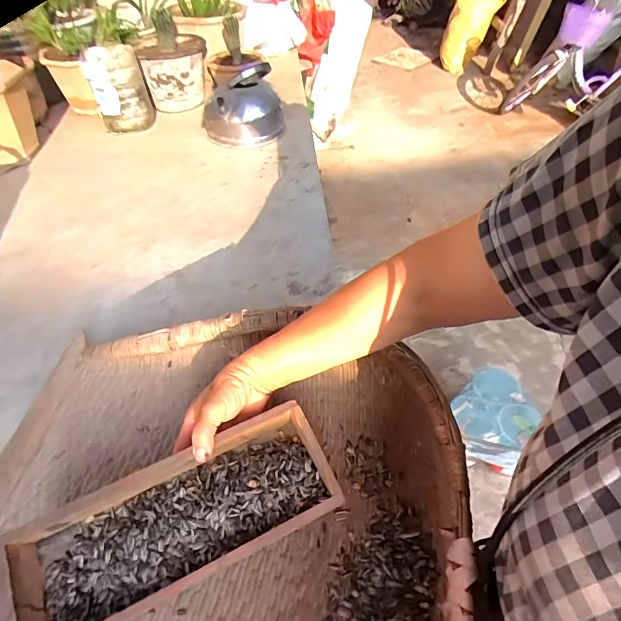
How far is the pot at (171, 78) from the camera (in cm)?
130.1
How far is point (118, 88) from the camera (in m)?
1.104
